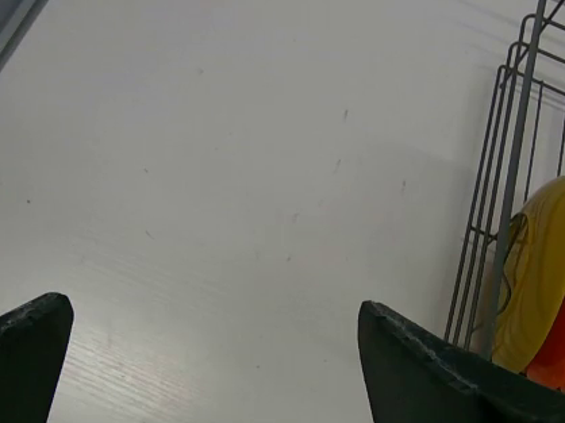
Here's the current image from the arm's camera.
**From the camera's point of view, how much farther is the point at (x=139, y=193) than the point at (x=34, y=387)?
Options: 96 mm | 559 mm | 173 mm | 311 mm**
311 mm

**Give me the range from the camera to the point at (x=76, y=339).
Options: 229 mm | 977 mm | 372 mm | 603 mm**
372 mm

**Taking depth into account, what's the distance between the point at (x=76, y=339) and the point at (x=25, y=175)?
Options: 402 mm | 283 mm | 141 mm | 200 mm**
141 mm

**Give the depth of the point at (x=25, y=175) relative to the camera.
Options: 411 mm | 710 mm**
411 mm

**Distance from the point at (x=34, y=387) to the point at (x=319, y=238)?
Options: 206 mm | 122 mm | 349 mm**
349 mm

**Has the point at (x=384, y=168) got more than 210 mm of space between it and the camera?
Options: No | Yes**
Yes

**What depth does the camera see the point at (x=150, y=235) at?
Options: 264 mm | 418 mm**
418 mm

